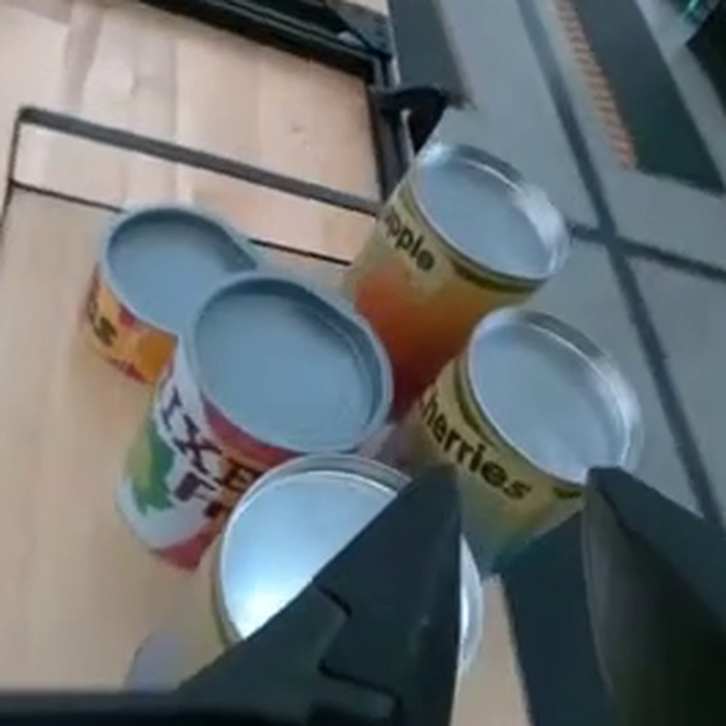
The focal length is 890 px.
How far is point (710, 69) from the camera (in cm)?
365.6
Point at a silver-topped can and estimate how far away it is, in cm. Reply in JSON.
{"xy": [524, 415], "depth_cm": 27.7}
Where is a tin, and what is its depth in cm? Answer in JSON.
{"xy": [176, 250], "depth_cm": 33.7}
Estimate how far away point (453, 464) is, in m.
0.282
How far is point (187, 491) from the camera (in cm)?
26.7
